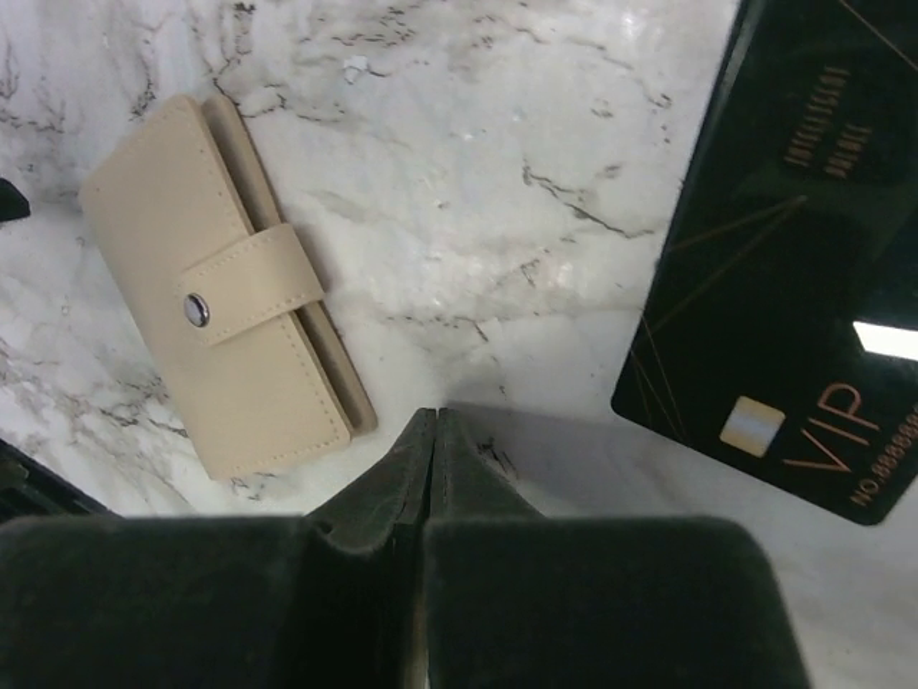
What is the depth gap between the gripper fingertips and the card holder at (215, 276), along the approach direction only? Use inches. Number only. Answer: 1.3
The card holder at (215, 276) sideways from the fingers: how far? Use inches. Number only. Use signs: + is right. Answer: -2.4
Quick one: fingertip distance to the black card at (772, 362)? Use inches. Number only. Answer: 3.1
